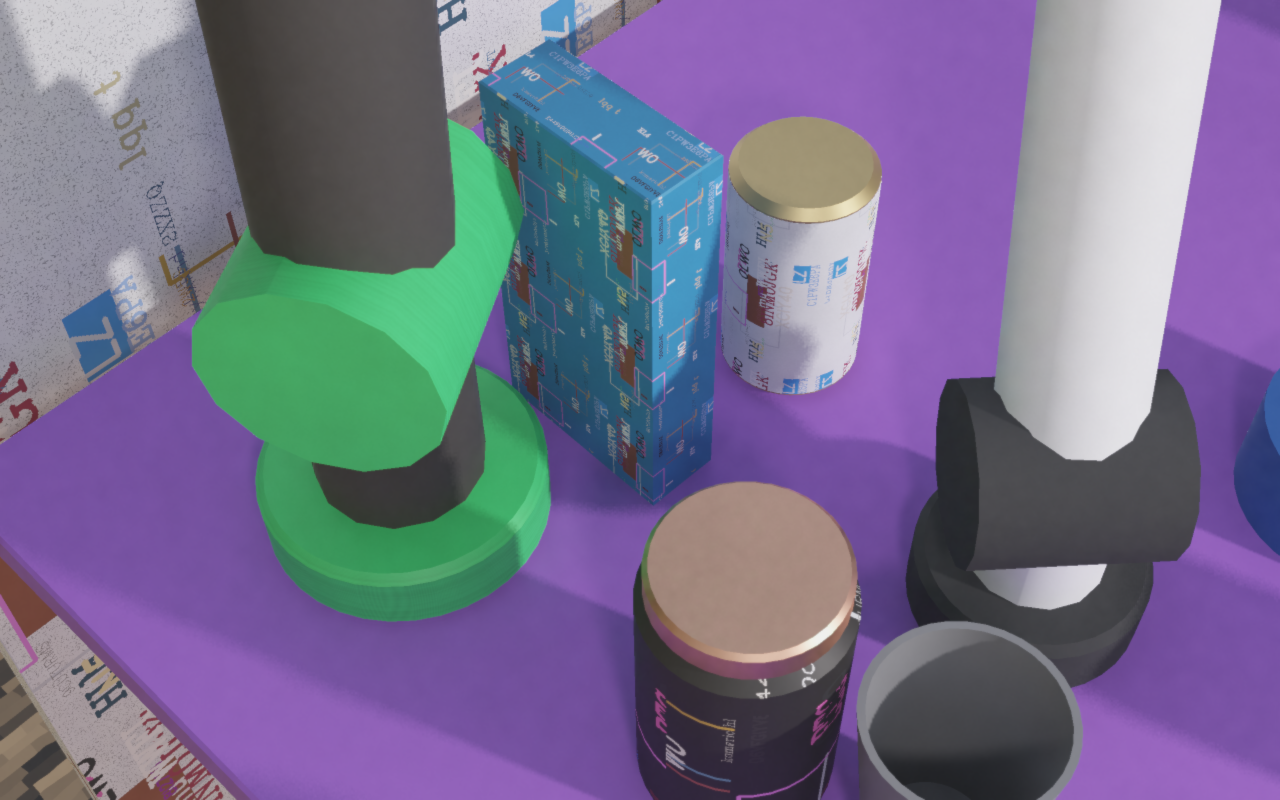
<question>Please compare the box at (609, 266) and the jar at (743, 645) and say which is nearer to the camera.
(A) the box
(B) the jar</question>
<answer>(B) the jar</answer>
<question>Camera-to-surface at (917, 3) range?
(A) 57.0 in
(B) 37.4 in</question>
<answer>(B) 37.4 in</answer>
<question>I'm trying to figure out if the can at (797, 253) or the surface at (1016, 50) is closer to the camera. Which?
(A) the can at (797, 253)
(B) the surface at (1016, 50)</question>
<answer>(A) the can at (797, 253)</answer>
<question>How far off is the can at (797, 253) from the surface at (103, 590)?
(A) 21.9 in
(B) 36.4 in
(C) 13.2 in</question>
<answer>(C) 13.2 in</answer>
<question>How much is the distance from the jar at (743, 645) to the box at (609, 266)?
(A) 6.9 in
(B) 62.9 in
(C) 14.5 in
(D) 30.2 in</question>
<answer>(A) 6.9 in</answer>
